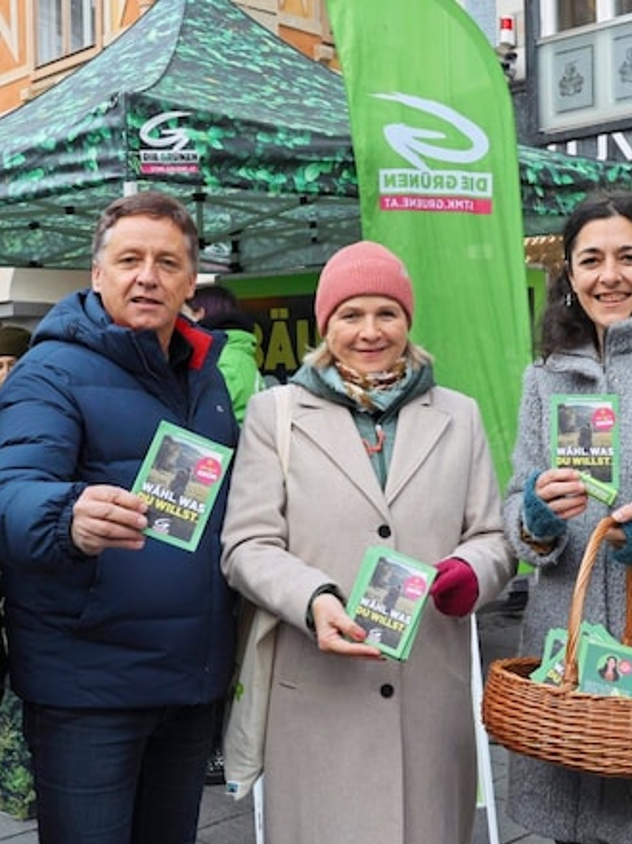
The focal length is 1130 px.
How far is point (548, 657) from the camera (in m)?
2.098
